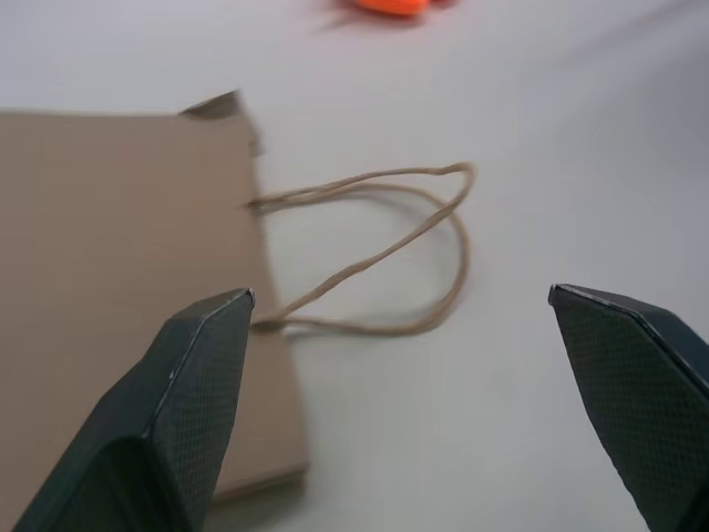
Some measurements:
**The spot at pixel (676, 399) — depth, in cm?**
The spot at pixel (676, 399) sits about 6.3 cm away.

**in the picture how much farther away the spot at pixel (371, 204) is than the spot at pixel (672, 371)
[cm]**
Depth difference is 14.5 cm.

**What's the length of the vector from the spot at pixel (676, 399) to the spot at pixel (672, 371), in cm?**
Looks like 0.4 cm.

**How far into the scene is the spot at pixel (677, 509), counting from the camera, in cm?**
Close to 6.3 cm.

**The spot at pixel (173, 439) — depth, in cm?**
I'd estimate 6.0 cm.

